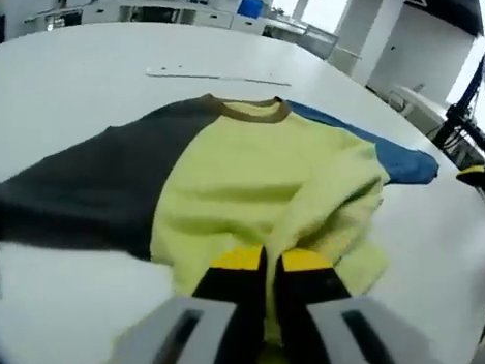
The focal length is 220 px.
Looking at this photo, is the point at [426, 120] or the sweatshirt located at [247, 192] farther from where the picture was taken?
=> The point at [426, 120] is the more distant one.
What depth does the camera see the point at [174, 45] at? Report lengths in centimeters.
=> The point at [174, 45] sits about 45.3 centimeters away.
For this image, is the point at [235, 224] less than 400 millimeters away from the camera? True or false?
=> True.
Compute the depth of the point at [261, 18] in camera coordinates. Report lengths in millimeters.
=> I'd say 2090 millimeters.
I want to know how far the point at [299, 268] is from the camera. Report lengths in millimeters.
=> Close to 99 millimeters.
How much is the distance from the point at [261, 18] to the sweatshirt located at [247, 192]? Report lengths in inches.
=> Best guess: 108.1 inches.
